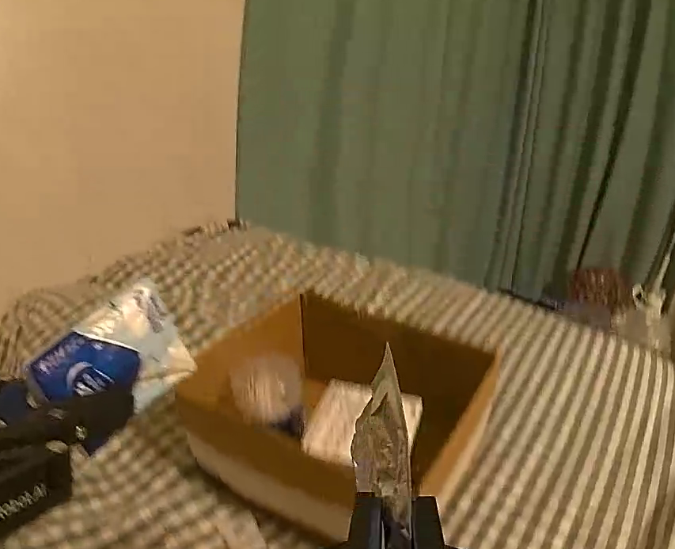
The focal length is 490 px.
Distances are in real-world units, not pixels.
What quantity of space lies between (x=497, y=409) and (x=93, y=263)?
2.148 ft

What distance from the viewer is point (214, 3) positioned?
0.793 m

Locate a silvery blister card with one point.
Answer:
(386, 437)

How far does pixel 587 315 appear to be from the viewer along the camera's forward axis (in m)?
1.786

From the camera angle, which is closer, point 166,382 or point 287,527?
point 166,382

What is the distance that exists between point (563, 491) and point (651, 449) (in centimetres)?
13.2

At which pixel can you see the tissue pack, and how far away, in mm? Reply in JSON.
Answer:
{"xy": [109, 350], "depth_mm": 194}

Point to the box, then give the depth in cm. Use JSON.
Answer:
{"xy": [465, 421], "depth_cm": 34.4}

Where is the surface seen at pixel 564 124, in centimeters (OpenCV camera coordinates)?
(101.7, -74.6, 203.8)

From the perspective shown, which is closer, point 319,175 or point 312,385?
point 312,385

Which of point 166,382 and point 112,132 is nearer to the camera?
point 166,382

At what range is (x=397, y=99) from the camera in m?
1.397

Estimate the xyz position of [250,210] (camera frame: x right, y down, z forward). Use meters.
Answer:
(-0.193, -0.146, 1.071)

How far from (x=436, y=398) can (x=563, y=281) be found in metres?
2.051

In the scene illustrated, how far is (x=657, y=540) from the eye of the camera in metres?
0.296

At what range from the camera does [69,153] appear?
66.3cm

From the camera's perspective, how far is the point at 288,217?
3.924 ft

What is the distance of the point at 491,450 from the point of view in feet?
1.442

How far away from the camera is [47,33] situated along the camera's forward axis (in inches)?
22.23

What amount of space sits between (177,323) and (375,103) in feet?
3.112
